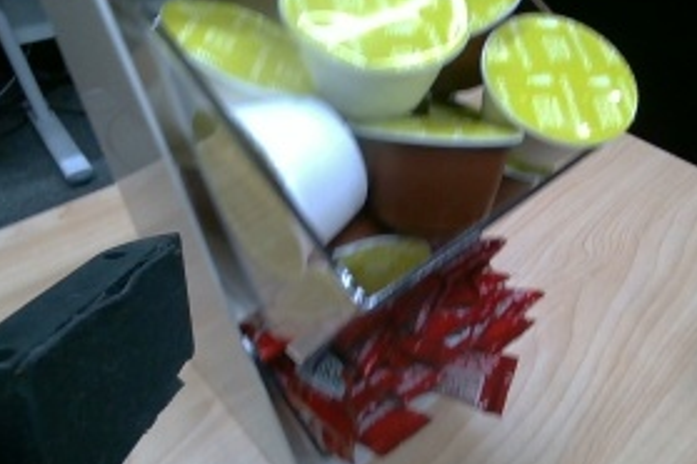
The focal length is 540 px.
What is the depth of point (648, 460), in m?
0.303
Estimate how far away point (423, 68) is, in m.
0.139
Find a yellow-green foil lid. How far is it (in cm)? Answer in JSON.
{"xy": [558, 73], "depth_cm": 17.3}
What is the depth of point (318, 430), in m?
0.221
